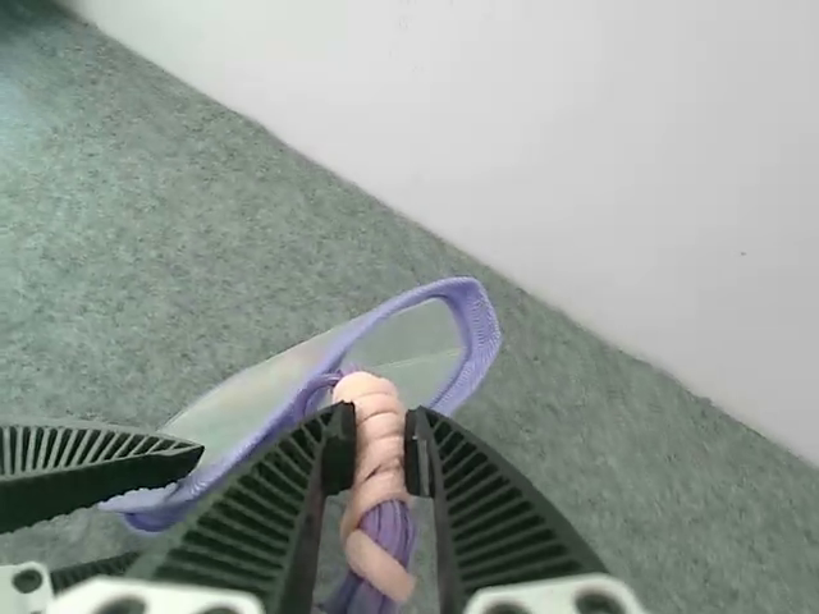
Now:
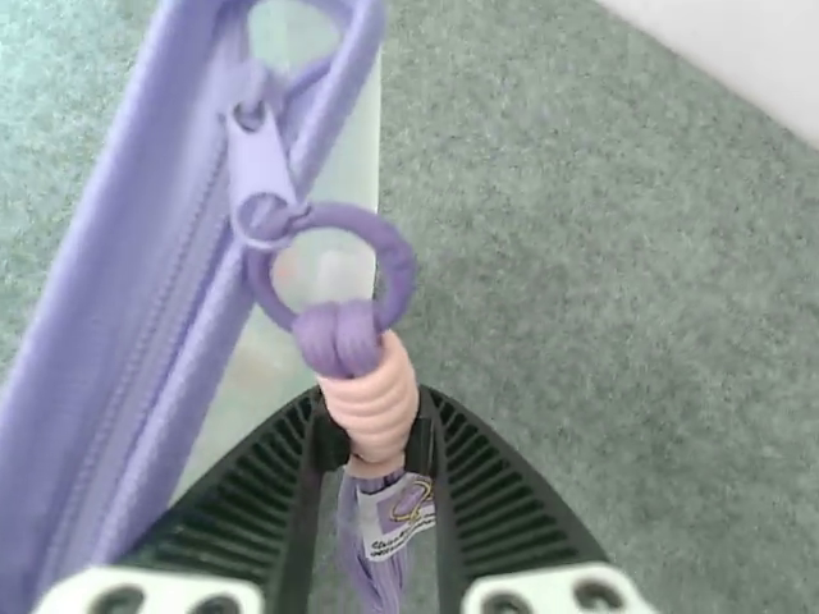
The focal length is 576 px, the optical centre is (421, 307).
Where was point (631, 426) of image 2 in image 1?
hidden
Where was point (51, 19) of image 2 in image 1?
out of view
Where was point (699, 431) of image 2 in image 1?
hidden
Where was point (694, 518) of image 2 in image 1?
hidden
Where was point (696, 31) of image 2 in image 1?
[451, 206]
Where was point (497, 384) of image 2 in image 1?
hidden
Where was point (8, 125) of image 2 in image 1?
out of view
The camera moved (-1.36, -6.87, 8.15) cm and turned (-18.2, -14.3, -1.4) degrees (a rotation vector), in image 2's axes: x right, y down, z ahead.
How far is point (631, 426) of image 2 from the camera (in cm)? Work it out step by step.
Same point in image 1: hidden, so can't triangulate
Estimated depth ≈ 29.2 cm
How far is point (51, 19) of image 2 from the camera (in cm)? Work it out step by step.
Same point in image 1: out of view, so can't triangulate
Estimated depth ≈ 33.4 cm
